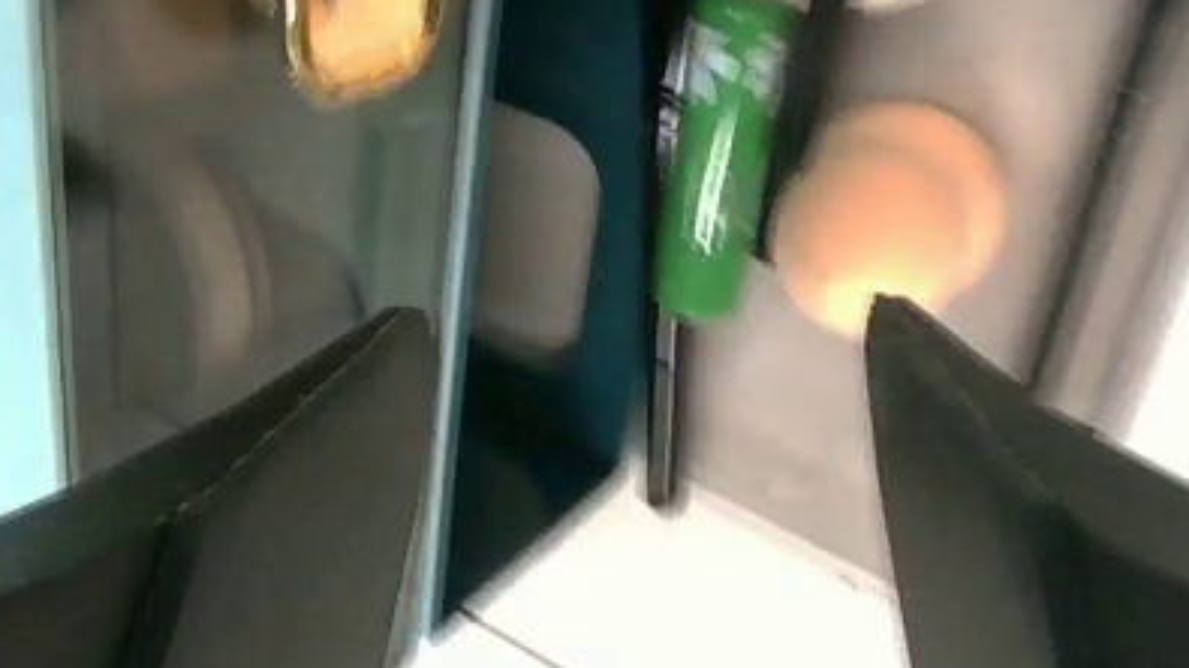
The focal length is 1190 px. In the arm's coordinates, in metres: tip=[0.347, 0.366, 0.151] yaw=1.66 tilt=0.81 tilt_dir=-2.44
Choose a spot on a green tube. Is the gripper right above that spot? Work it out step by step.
Green tube: at (738, 22)
Spot straight below the gripper: (856, 206)
Offset right in the image ≈ -0.037 m
Offset up in the image ≈ 0.027 m
Image right, in the arm's axes = (cos(yaw), sin(yaw)) = (cos(1.66), sin(1.66)) = (-0.089, 0.996)
Image up, in the arm's axes = (-sin(yaw), cos(yaw)) = (-0.996, -0.089)
Move = offset right * image right + offset up * image up = -0.037 * (-0.089, 0.996) + 0.027 * (-0.996, -0.089) = (-0.024, -0.039) m
New position = tip + move = (0.347, 0.366) + (-0.024, -0.039) = (0.323, 0.327) m
Distance to move = sqrt((-0.024)^2 + (-0.039)^2) = 0.046 m
Lined up (within 0.02 m)? 0.046 >= 0.02, so no
